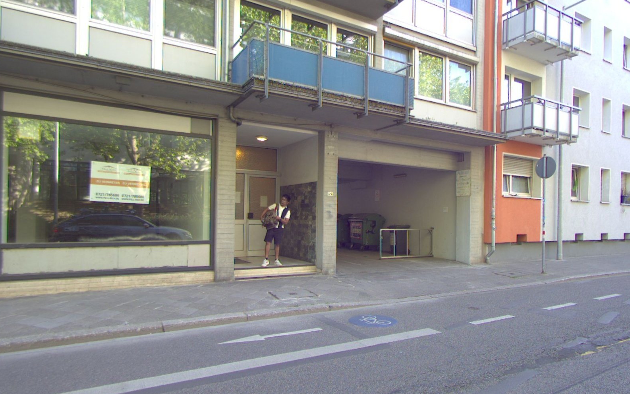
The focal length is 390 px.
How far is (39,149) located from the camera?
11229 millimetres

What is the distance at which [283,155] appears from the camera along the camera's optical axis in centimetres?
1135

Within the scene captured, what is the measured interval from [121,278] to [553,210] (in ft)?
45.9

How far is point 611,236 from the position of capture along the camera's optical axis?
16.5 meters

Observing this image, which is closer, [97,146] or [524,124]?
[524,124]

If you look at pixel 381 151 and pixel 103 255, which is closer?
pixel 103 255

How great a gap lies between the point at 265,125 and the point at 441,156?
600 centimetres

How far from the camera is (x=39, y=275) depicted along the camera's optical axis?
6.77m

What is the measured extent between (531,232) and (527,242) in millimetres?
412

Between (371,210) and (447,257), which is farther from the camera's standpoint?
(371,210)

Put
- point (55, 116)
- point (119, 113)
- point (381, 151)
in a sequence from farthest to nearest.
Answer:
point (381, 151)
point (119, 113)
point (55, 116)

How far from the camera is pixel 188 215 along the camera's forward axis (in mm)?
9732

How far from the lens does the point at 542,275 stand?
10.0m

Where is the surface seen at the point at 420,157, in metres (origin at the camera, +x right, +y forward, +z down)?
(3.20, 11.83, -1.14)

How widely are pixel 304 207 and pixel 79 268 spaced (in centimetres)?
508

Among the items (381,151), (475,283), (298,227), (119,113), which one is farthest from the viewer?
(381,151)

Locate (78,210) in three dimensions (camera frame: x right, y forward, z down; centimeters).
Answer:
(-1139, 1905, 62)

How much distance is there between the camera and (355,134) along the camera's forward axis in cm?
1017

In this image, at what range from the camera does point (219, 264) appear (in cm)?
811

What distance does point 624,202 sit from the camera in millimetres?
16619

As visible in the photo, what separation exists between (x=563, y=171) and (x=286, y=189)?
10.6 metres

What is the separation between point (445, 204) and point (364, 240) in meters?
3.58

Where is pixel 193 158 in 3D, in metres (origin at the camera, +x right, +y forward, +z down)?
(-2.87, 9.38, -0.88)
